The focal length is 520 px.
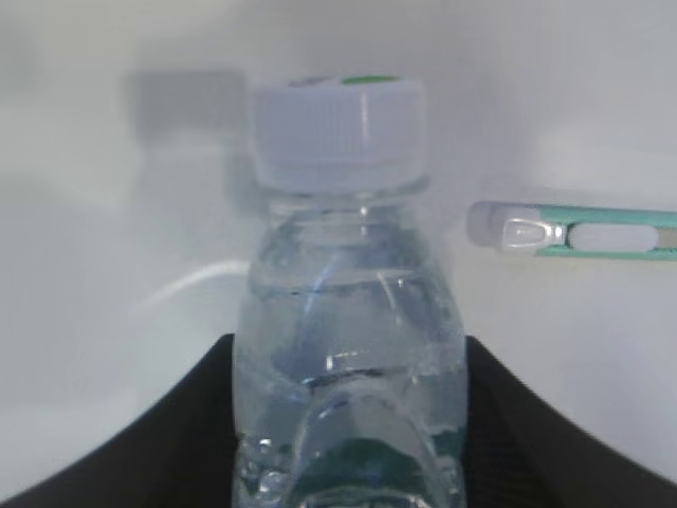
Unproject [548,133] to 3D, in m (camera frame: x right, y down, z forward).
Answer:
(0.068, -0.034, 0.171)

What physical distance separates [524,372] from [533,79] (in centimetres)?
10.0

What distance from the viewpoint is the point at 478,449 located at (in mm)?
95

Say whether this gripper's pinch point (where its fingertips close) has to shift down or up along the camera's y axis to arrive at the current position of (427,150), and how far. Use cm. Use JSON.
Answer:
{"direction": "up", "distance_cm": 6.0}

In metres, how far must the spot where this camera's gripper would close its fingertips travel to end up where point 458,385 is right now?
0.026

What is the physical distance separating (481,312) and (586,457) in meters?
0.110

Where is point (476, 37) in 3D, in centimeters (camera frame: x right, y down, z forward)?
(4.3, -6.3, 16.5)

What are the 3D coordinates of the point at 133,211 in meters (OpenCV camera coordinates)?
(-0.066, -0.008, 0.168)

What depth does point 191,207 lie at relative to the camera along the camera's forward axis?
16.9 centimetres

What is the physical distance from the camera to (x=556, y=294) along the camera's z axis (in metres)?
0.181

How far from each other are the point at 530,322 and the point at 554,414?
0.102m

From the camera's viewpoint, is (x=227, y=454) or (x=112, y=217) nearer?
(x=227, y=454)

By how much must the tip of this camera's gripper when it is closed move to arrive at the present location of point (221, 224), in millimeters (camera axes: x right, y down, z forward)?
(-41, -36, 50)

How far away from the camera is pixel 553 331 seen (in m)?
0.184

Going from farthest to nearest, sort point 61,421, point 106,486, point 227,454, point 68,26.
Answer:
1. point 61,421
2. point 68,26
3. point 227,454
4. point 106,486

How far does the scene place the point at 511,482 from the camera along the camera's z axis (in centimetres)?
7.9

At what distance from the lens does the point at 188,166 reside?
16.7 centimetres

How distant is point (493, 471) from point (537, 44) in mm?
132

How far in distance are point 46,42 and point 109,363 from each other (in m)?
0.103

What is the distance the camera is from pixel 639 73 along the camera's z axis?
17.0 cm

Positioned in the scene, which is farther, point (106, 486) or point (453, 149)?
point (453, 149)

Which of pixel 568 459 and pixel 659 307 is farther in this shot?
pixel 659 307

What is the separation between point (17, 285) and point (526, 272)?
0.169 m

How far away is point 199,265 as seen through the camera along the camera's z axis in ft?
0.566

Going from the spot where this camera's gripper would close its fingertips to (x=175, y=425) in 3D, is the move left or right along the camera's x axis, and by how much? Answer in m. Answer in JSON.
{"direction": "left", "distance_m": 0.028}

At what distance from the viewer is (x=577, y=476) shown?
0.067 metres

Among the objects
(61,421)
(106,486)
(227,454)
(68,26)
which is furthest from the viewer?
(61,421)
